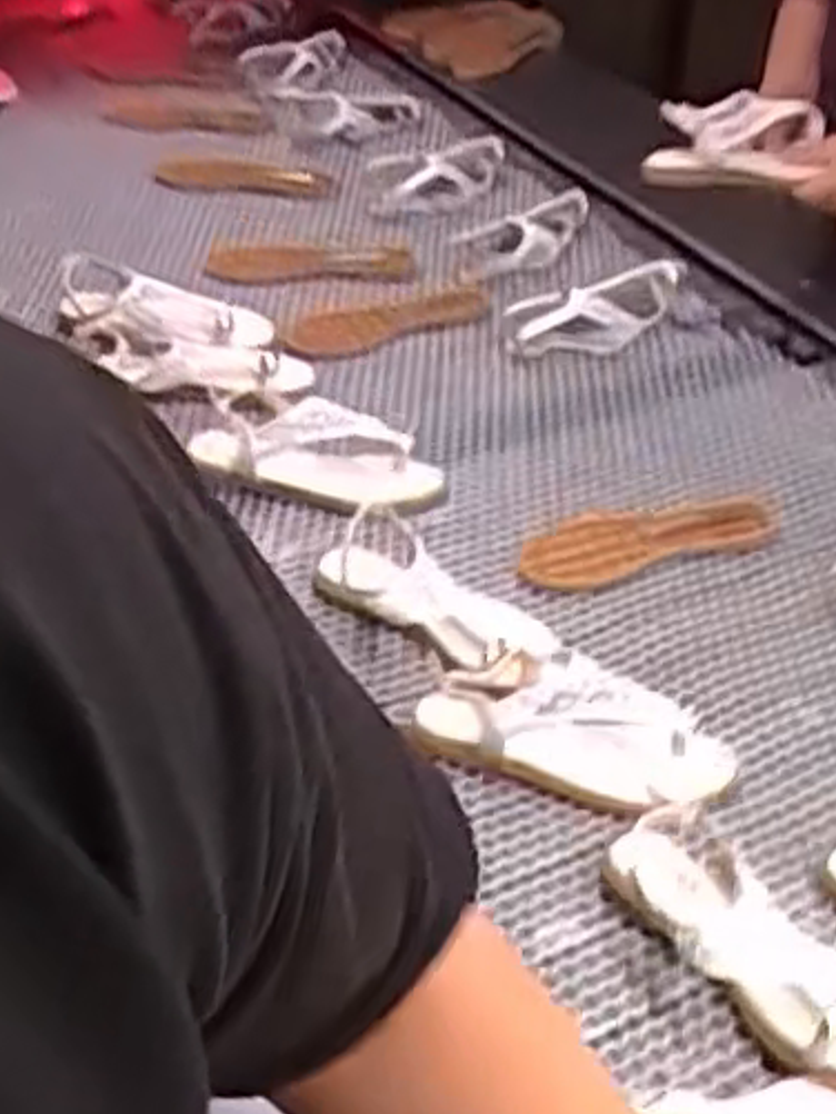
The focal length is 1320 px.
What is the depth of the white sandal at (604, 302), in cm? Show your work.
Opposite edges: (505, 344), (680, 292)
Real span ≈ 20.3 cm
Apparent span = √((680 − 505)² + (344 − 292)²) = 183 px
Depth = focal length × real span ÷ apparent span = 1320 × 20.3 ÷ 183 = 146.4 cm
